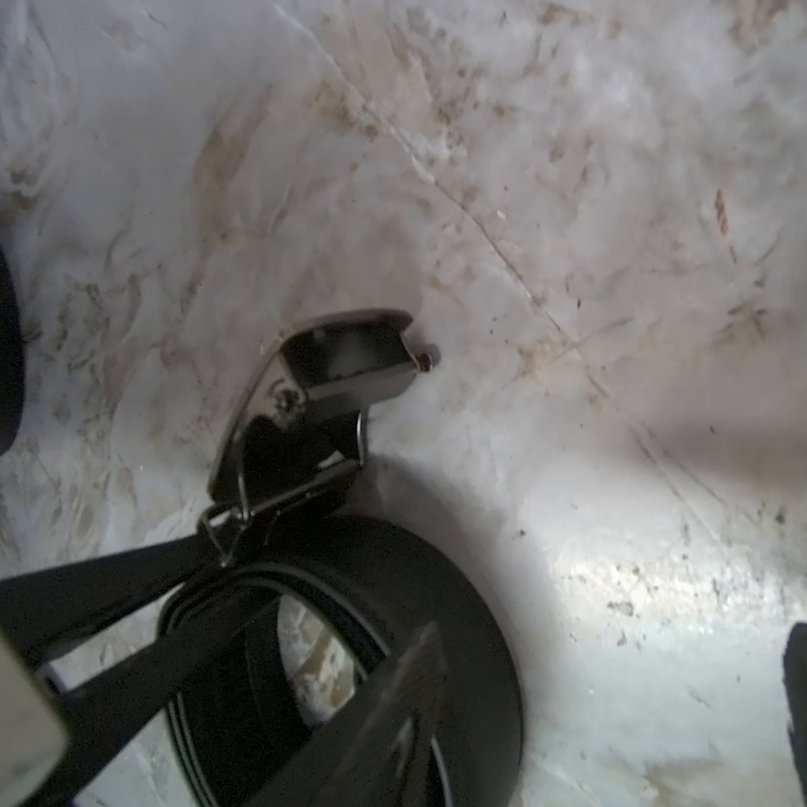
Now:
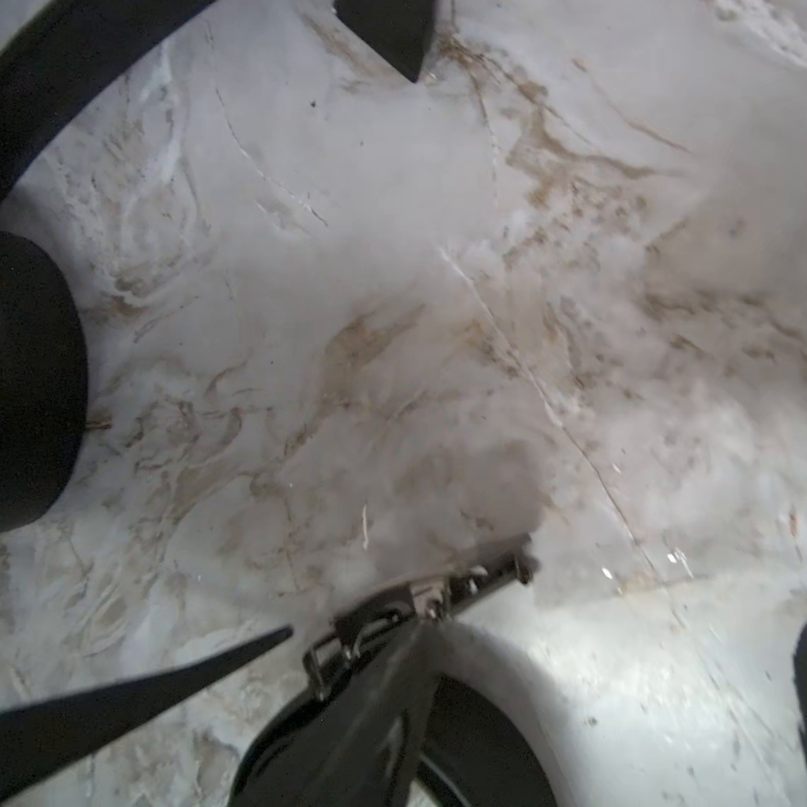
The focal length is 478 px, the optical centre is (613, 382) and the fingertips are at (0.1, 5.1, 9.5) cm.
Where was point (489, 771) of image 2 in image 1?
[415, 607]
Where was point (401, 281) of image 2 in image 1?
[244, 64]
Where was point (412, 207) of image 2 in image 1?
out of view
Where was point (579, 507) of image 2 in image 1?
[468, 278]
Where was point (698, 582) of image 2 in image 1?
[614, 331]
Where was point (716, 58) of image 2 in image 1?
out of view
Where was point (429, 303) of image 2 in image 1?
[276, 79]
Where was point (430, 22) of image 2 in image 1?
out of view
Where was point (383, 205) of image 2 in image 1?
out of view
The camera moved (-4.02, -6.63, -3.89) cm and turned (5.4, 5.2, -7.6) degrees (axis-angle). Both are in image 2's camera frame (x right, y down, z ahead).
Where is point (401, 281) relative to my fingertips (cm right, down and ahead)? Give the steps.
Match in image 1: (244, 64)
Lens distortion: small
Without the rotation = (244, 64) rotated by (-5.4, -5.2, 7.6) degrees = (241, 58)
Parallax in y = 58 − 281 = -223 px
Pixels from centre = 58 − 382 = -324 px
Depth = (focal length × move down − pixels from centre × move ahead) ÷ parallax = (478 × (-6.63) − (-324) × (-3.89)) ÷ (-223) = (-3169.14 − 1260.36) ÷ (-223) = -4429.5 ÷ (-223) = 19.9 cm
Right of the camera ≈ -8.8 cm
Down from the camera ≈ -3.9 cm
From the fingertips = (right, down, depth) − fingertips = (-8.8, -3.9, 19.9) − (0.1, 5.1, 9.5) = (-8.9, -9.0, 10.4) cm
Would the fingertips close on that exact spot? no
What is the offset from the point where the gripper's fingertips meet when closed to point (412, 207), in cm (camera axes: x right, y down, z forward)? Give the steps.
Match in image 1: out of view, so can't triangulate
Estimated depth ≈ 20.3 cm
Right of the camera ≈ -8.5 cm
Down from the camera ≈ -6.9 cm
From the fingertips = (right, down, depth) − fingertips = (-8.5, -6.9, 20.3) − (0.1, 5.1, 9.5) = (-8.6, -12.0, 10.8) cm
Would the fingertips close on that exact spot? no
